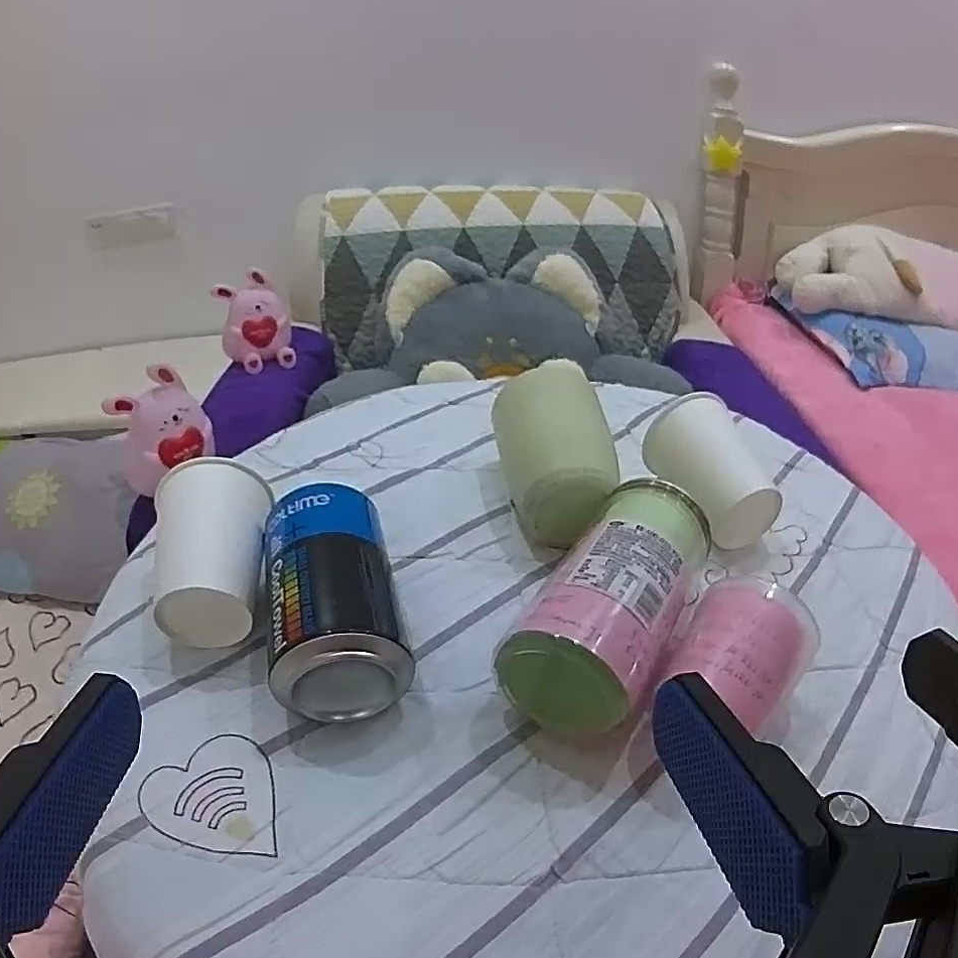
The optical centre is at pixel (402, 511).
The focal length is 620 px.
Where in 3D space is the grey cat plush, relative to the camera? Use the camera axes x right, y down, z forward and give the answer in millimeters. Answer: 106, -284, 961
